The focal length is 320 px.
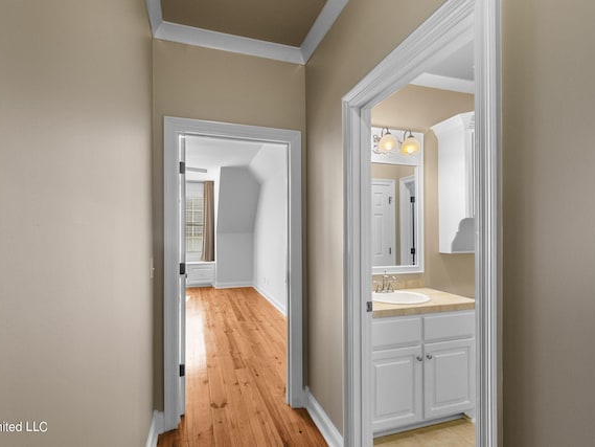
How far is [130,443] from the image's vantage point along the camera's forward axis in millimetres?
1373

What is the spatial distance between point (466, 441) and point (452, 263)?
1277 millimetres

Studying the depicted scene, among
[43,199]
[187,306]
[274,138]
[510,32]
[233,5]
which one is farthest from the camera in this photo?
[187,306]

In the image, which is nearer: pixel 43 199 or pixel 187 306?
pixel 43 199

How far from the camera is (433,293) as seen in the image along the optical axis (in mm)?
2567

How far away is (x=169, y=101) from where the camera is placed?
2173 millimetres

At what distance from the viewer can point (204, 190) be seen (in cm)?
751

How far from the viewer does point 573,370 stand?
0.76m

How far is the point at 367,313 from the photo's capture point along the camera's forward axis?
1793mm

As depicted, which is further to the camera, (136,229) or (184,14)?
(184,14)

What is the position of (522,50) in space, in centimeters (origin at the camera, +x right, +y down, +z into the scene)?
(60, -46, 87)

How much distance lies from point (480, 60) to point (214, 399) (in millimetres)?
2712

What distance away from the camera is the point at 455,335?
225 centimetres

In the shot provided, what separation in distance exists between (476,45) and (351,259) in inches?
43.4

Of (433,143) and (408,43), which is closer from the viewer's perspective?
(408,43)

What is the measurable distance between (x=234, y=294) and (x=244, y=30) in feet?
17.6

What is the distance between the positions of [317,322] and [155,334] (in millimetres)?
1095

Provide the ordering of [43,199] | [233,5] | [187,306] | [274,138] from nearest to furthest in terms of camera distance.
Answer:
[43,199], [233,5], [274,138], [187,306]

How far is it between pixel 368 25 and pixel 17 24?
1497mm

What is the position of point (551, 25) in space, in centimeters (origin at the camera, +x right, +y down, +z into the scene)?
(63, -49, 81)

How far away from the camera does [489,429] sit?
0.95 m

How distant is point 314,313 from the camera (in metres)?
2.32

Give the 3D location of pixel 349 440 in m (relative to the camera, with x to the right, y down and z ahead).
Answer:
(0.28, 1.18, 1.76)
